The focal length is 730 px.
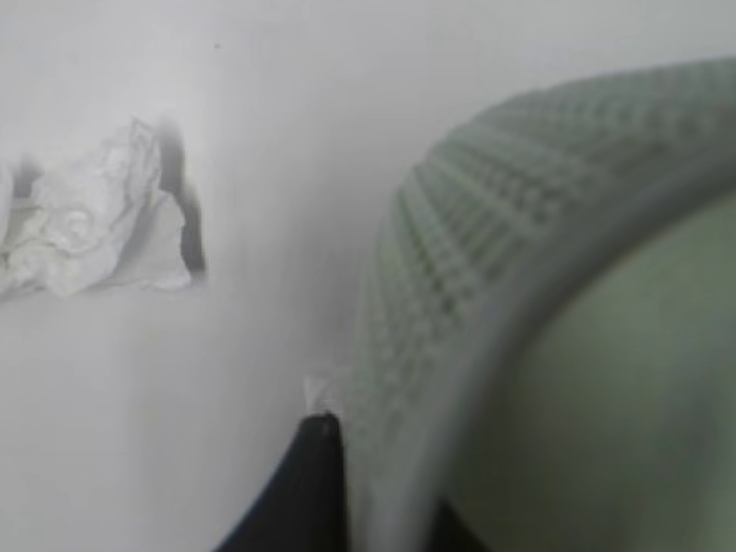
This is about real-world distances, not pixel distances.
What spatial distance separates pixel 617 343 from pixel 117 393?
0.463ft

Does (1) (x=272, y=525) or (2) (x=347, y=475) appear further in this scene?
(2) (x=347, y=475)

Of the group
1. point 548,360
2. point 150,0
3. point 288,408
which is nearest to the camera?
point 548,360

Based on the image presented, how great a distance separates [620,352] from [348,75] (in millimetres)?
106

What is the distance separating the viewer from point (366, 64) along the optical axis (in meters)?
0.208

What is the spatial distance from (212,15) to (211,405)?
11.2 centimetres

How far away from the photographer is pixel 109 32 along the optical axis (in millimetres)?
198

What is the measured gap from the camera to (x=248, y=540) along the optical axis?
0.266 ft

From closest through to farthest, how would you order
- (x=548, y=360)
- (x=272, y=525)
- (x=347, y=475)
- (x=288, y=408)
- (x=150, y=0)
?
(x=272, y=525), (x=347, y=475), (x=548, y=360), (x=150, y=0), (x=288, y=408)

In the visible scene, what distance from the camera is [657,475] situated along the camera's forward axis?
16.5cm

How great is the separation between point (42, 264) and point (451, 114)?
12.1 cm

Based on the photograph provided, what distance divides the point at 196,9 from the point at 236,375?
0.105 meters

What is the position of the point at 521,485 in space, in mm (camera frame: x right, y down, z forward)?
(33, 45, 159)

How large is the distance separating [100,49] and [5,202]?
0.049 m

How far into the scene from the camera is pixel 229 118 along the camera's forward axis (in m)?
0.206

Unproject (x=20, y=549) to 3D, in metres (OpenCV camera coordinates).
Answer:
(-0.106, 0.083, 0.220)

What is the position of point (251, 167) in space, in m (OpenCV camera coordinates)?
(-0.033, -0.031, 0.209)

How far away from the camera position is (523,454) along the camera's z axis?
15.7cm

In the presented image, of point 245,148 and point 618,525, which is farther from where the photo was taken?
point 245,148

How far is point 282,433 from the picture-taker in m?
0.224

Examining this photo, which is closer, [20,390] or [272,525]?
[272,525]

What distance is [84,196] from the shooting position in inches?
7.27

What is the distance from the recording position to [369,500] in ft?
0.305
